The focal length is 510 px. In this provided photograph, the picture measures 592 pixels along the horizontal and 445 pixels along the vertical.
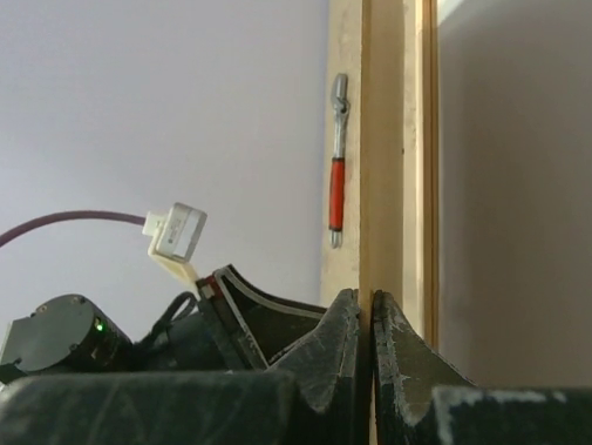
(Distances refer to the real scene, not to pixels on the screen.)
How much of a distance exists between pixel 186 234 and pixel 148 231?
4.2 centimetres

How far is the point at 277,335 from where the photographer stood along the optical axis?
0.402 meters

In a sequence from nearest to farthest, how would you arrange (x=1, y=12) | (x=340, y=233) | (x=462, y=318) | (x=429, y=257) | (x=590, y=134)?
1. (x=590, y=134)
2. (x=462, y=318)
3. (x=429, y=257)
4. (x=340, y=233)
5. (x=1, y=12)

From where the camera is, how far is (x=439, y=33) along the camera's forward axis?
1.412 feet

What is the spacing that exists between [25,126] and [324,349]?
84.2 cm

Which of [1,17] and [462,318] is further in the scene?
[1,17]

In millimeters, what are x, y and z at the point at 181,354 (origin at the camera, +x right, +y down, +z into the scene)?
(-85, 100, 407)

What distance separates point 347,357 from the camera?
0.300 ft

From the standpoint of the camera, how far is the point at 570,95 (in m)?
0.261

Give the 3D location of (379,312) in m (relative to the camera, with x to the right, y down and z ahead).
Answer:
(0.020, 0.021, 0.117)

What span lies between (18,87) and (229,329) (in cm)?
61.4

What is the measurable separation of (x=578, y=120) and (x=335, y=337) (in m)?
0.225

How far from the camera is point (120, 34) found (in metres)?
0.829

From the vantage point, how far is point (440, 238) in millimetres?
424

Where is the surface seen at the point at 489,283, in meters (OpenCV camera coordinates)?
(0.136, 0.043, 0.344)

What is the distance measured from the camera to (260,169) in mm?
875

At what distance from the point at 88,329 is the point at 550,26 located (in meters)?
0.346

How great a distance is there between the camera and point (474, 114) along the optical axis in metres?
0.367

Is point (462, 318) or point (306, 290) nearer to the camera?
point (462, 318)

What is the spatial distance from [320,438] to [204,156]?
835 millimetres

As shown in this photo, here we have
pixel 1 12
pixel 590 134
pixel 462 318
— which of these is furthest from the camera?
pixel 1 12

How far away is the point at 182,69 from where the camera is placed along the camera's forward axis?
33.34 inches

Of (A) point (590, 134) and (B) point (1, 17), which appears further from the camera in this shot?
(B) point (1, 17)
